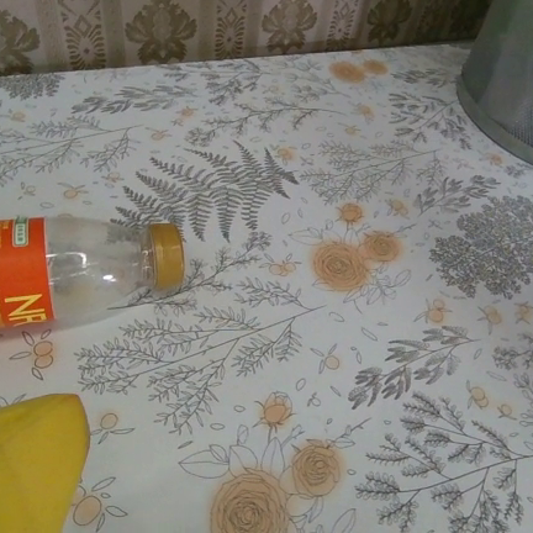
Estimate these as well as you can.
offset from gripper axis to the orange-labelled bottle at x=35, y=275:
left: 15 cm, down: 5 cm
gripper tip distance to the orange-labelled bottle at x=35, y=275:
21 cm
